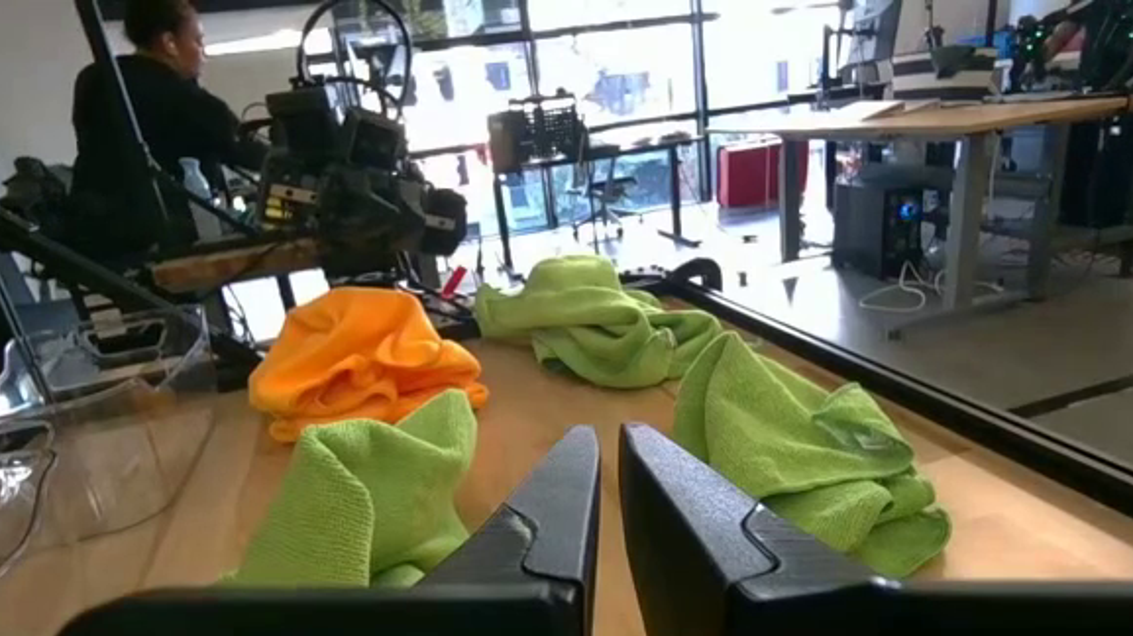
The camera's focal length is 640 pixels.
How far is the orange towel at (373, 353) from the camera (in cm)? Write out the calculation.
Real size ≈ 16.9 cm
Edges: (252, 376), (445, 341)
Size in pixels = √((445 − 252)² + (376 − 341)²) = 196 px
Distance = focal length × real size / size in pixels = 640 × 16.9 / 196 = 55.2 cm
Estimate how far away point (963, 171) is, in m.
2.60
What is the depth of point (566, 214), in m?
4.16
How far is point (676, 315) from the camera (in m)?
0.62
